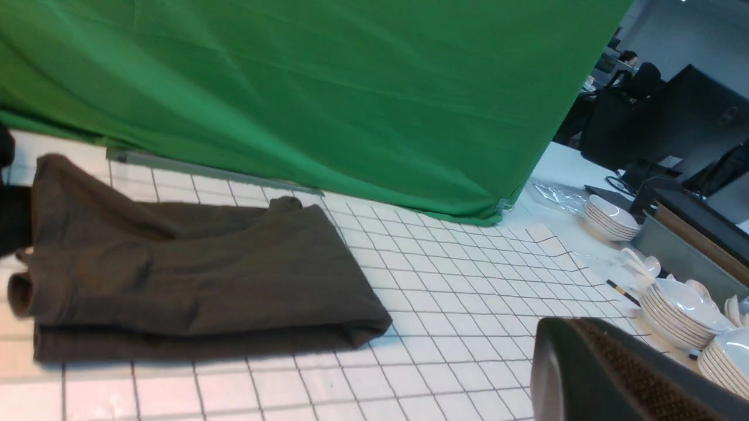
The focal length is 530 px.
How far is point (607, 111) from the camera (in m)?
1.863
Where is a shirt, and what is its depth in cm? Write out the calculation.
Pixel: (176, 274)
Edges: (30, 255), (391, 319)
Size in the image = √((391 − 30)² + (319 − 255)²) = 367 px
True size ≈ 32.4 cm
Depth = focal length × true size ÷ size in the image = 530 × 32.4 ÷ 367 = 46.8 cm
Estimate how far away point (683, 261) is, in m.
1.226
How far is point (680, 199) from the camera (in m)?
1.364
